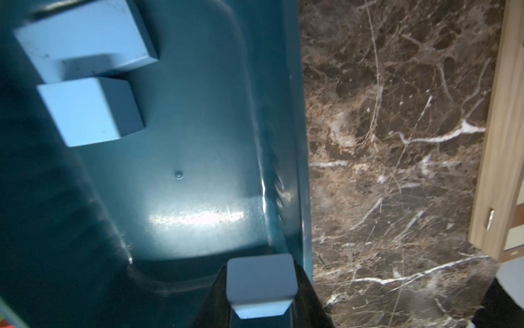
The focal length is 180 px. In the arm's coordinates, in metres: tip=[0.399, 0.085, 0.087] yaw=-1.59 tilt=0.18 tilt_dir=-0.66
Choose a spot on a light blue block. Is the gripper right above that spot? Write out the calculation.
Light blue block: at (260, 277)
Spot straight below the gripper: (260, 273)
Gap right in the image: about -0.002 m
Gap up in the image: about 0.014 m (measured parallel to the ground, though from here the point appears below the landing spot)
Image right, in the arm's axes = (cos(yaw), sin(yaw)) = (cos(-1.59), sin(-1.59)) = (-0.019, -1.000)
Image up, in the arm's axes = (-sin(yaw), cos(yaw)) = (1.000, -0.019)
Move = gap right * image right + gap up * image up = -0.002 * (-0.019, -1.000) + 0.014 * (1.000, -0.019) = (0.014, 0.002) m
Target = tip + move = (0.399, 0.085) + (0.014, 0.002) = (0.413, 0.087) m
Distance to move = sqrt(0.014^2 + 0.002^2) = 0.014 m
Lined up (within 0.02 m)? 0.014 < 0.02, so yes
